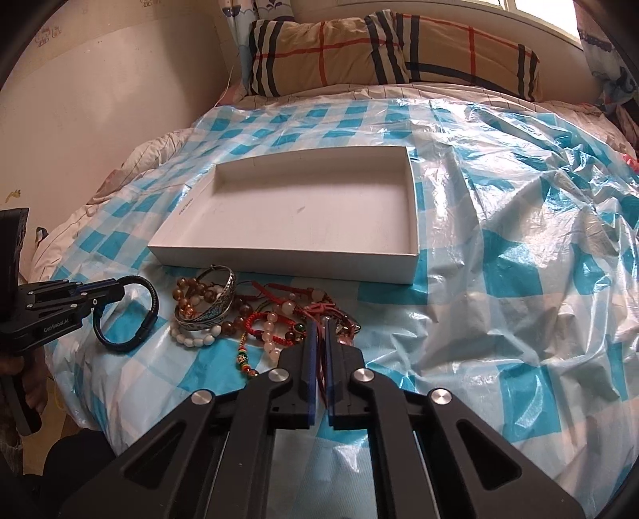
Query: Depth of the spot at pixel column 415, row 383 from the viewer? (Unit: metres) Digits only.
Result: 0.135
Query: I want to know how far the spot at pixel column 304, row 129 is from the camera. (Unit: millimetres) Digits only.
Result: 494
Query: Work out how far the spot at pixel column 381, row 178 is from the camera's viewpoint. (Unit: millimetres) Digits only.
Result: 286
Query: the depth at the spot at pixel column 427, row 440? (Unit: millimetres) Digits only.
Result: 57
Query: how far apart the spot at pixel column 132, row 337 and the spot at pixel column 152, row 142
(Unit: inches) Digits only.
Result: 28.3
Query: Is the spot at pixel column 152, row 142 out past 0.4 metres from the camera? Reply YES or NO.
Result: YES
